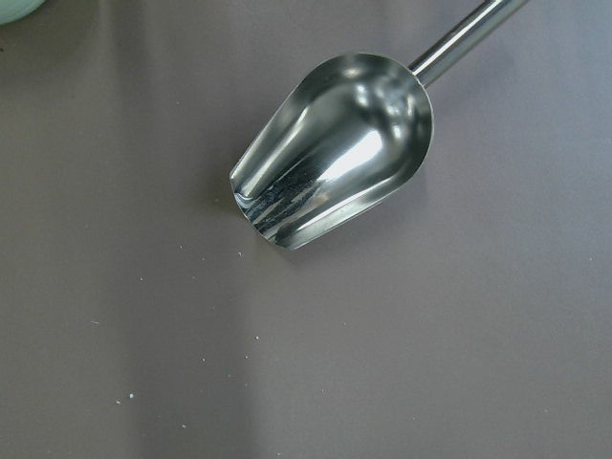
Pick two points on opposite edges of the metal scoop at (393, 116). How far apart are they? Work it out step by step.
True size ≈ 8.6 cm
Edges: (332, 59), (428, 149)
Size in pixels = √((428 − 332)² + (149 − 59)²) = 132 px
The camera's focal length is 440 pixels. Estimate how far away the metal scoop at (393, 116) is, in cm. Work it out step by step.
Depth = focal length × true size / size in pixels = 440 × 8.6 / 132 = 28.7 cm
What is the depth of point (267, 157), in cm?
30.2
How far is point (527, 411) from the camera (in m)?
0.324
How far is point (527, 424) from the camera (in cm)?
32.4
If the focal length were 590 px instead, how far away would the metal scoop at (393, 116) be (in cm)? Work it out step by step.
Depth = focal length × true size / size in pixels = 590 × 8.6 / 132 = 38.4 cm
